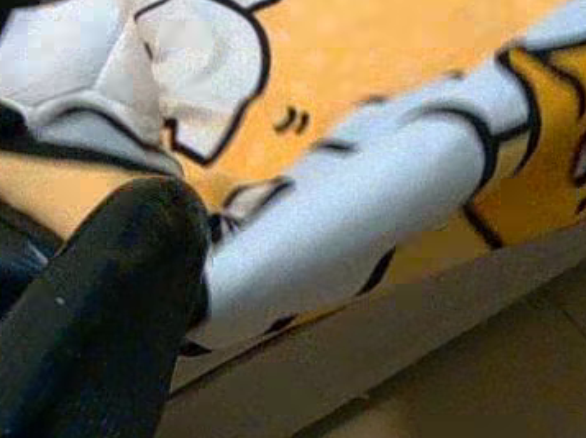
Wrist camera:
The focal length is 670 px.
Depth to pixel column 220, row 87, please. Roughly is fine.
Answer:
The camera is 40 centimeters from pixel column 220, row 87.
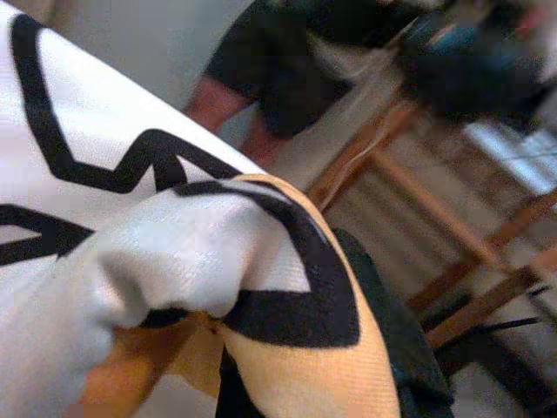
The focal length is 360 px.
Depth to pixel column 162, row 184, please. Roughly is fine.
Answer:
The camera is 9 centimeters from pixel column 162, row 184.
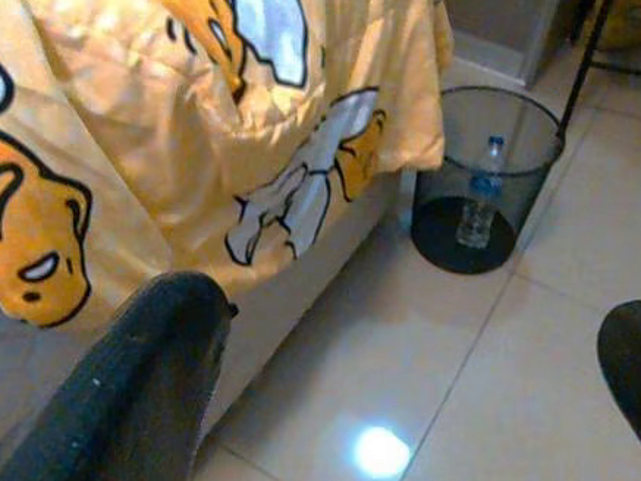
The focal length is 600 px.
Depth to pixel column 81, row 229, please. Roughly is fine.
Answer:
The camera is 42 centimeters from pixel column 81, row 229.
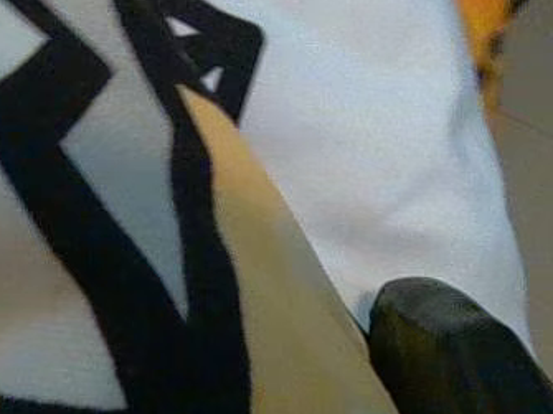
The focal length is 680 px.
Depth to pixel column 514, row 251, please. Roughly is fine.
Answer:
The camera is 13 centimeters from pixel column 514, row 251.
